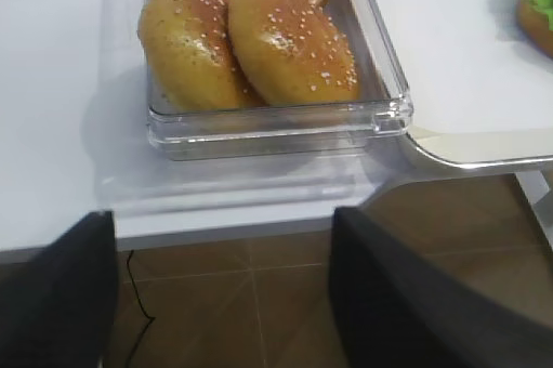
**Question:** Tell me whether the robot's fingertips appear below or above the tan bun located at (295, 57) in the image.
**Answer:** below

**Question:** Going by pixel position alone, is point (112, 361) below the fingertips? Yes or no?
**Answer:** yes

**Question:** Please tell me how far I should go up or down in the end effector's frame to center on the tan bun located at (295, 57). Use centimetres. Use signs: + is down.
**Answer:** -1.4

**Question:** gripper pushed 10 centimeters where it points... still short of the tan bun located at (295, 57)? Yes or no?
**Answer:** yes

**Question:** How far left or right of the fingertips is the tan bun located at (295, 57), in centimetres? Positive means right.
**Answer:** 3.8

